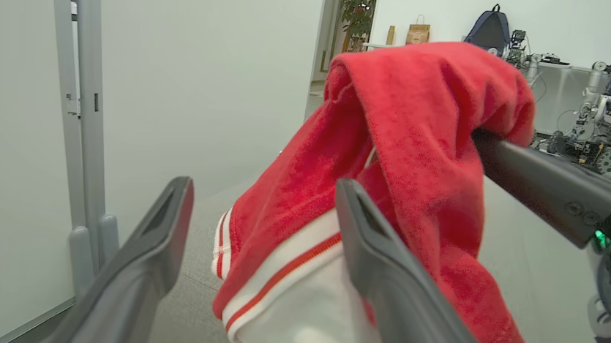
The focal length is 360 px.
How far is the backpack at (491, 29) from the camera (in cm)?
313.2
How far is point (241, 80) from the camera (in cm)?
104.5
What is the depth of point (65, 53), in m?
0.604
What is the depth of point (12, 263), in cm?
64.6
